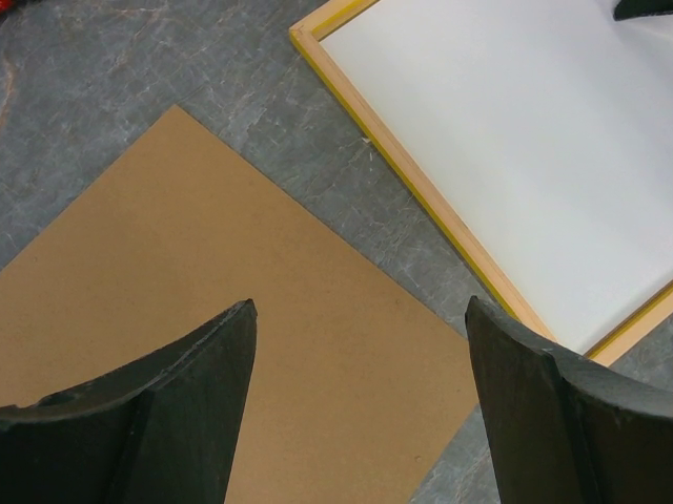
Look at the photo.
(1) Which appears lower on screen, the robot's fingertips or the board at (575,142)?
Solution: The robot's fingertips.
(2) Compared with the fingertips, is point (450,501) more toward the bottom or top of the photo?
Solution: Bottom.
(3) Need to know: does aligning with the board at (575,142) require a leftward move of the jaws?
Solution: No.
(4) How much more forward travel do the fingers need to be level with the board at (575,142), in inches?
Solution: 11.5 in.
